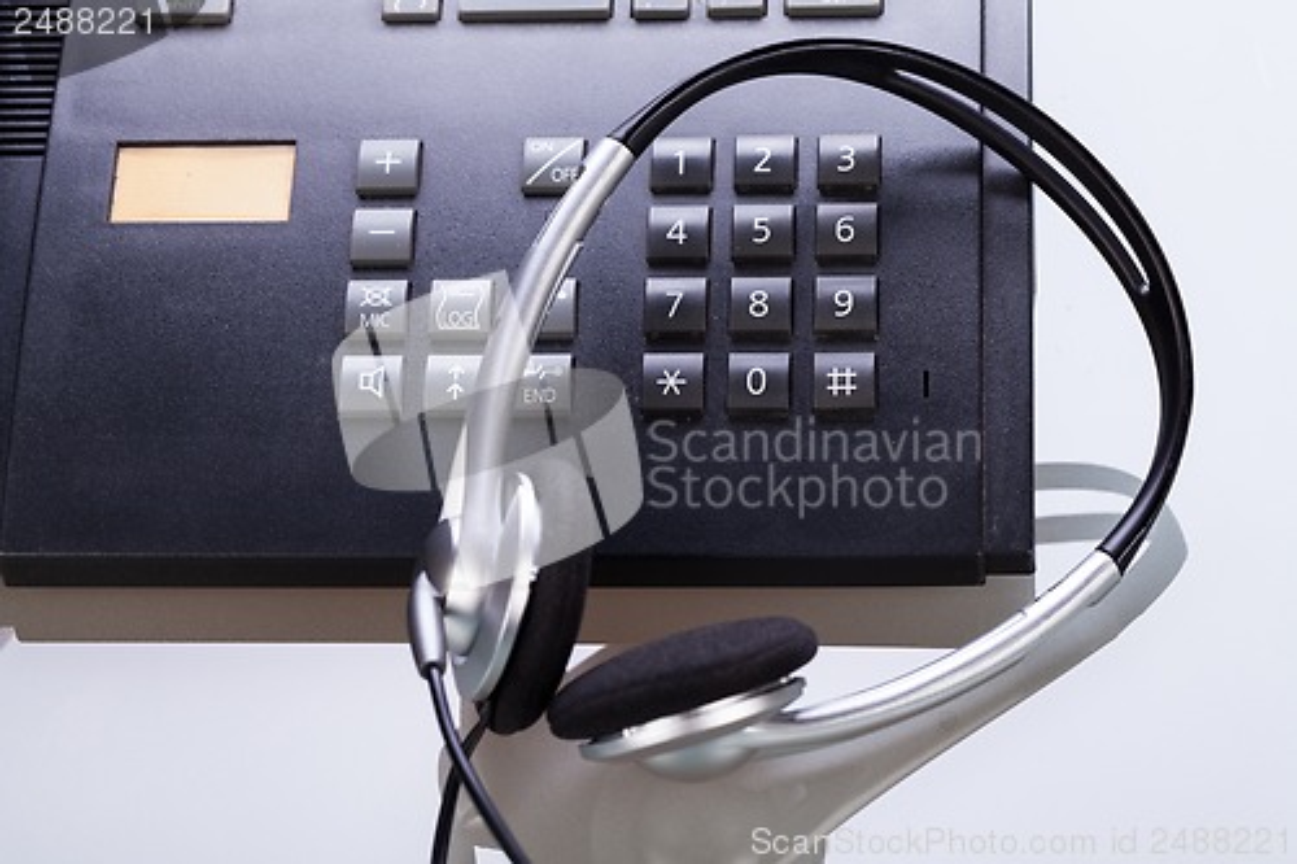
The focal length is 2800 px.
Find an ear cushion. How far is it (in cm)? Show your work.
Pixel: (680, 675)
Edges: (551, 717), (813, 631)
Apparent size = sqrt((813 - 551)**2 + (717 - 631)**2) = 276 px
Real size ~ 5.5 cm
Depth = focal length * real size / apparent size = 2800 * 5.5 / 276 = 55.8 cm
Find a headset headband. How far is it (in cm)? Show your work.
Pixel: (1005, 141)
Edges: (421, 662), (1098, 164)
Apparent size = sqrt((1098 - 421)**2 + (662 - 164)**2) = 840 px
Real size ~ 18.2 cm
Depth = focal length * real size / apparent size = 2800 * 18.2 / 840 = 60.7 cm
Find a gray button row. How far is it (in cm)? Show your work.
Pixel: (447, 385)
Edges: (338, 387), (569, 382)
Apparent size = sqrt((569 - 338)**2 + (387 - 382)**2) = 231 px
Real size ~ 5.2 cm
Depth = focal length * real size / apparent size = 2800 * 5.2 / 231 = 63.0 cm
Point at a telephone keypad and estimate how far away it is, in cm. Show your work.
Pixel: (763, 276)
Edges: (756, 416), (774, 136)
Apparent size = sqrt((774 - 756)**2 + (416 - 136)**2) = 281 px
Real size ~ 6.3 cm
Depth = focal length * real size / apparent size = 2800 * 6.3 / 281 = 62.8 cm
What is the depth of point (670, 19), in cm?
66.1
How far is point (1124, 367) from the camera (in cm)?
65.7
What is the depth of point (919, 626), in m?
0.633
